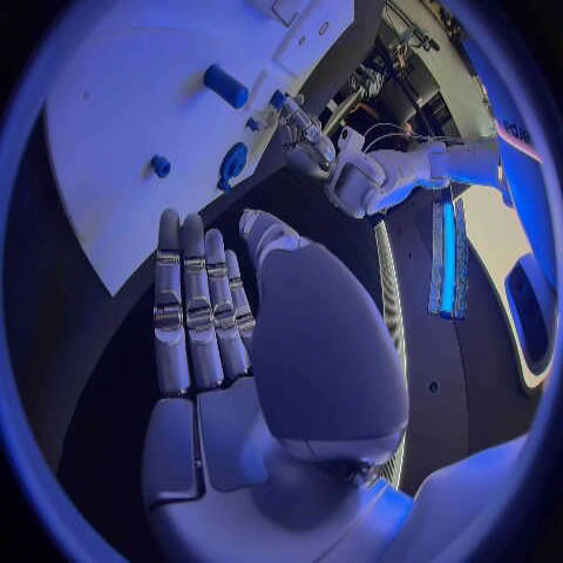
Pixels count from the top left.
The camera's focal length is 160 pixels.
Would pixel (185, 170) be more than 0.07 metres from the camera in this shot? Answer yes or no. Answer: yes
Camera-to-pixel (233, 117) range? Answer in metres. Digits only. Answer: 0.160
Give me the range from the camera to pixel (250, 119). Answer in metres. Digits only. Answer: 0.194
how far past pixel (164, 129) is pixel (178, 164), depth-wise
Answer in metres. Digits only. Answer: 0.050
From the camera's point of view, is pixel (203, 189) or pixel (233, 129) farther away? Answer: pixel (203, 189)
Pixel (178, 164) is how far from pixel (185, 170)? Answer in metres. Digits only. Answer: 0.020
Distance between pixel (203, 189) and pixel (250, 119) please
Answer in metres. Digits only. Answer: 0.118
